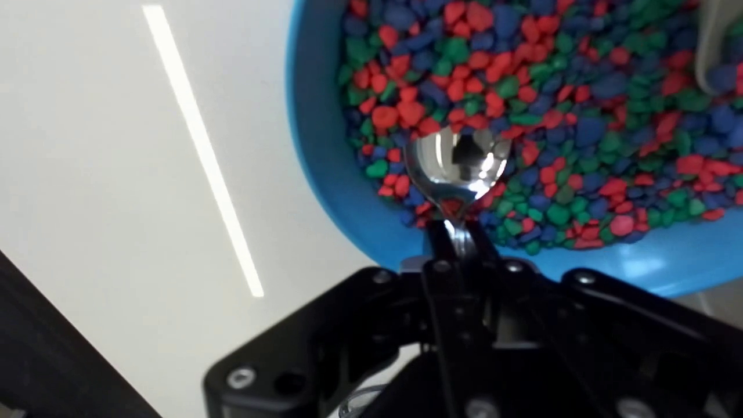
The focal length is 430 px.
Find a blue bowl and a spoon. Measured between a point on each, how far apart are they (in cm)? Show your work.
Blue bowl: at (680, 262), depth ≈ 16.6 cm
Spoon: at (455, 161), depth ≈ 15.9 cm
Gap in the image plane ≈ 9.6 cm
Depth gap = 16.6 − 15.9 = 0.7 cm
Straight-line distance = √(gap in the image plane² + depth gap²) = √(9.6² + 0.7²) = 9.6 cm
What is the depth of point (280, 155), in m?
0.218
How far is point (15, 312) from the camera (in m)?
2.316
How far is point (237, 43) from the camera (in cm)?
17.9
